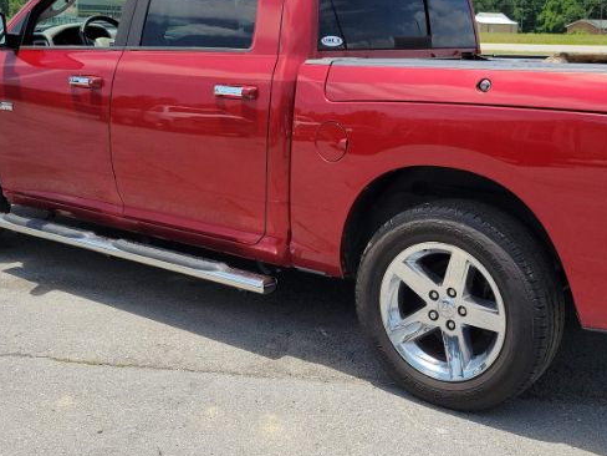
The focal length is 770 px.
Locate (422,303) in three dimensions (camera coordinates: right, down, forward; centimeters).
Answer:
(55, 34, 351)

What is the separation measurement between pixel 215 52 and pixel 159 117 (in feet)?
1.47

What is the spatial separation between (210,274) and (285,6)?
4.30 ft

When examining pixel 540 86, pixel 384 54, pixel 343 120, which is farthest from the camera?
pixel 384 54

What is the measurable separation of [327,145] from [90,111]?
157 centimetres

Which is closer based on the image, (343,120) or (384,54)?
(343,120)

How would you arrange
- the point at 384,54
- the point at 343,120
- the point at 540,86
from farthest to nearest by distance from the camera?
the point at 384,54
the point at 343,120
the point at 540,86

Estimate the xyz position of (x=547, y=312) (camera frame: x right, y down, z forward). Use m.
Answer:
(0.93, 0.32, 2.88)

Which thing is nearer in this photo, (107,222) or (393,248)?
(393,248)

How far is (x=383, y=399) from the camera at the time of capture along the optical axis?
3.34 m

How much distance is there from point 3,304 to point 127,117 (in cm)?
134

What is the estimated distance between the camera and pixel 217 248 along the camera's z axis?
3925mm

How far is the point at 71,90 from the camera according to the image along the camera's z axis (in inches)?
169

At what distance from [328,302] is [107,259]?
5.58ft

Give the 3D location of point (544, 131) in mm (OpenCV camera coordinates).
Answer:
(871, -348, 2716)

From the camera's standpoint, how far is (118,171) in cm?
417

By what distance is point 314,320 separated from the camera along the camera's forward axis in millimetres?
4227

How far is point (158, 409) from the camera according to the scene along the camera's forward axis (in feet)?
10.7

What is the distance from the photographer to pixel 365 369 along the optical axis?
3639mm

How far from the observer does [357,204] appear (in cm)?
337

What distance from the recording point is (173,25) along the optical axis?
3.95 meters

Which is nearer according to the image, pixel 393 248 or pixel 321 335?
pixel 393 248

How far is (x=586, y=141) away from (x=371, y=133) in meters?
0.90
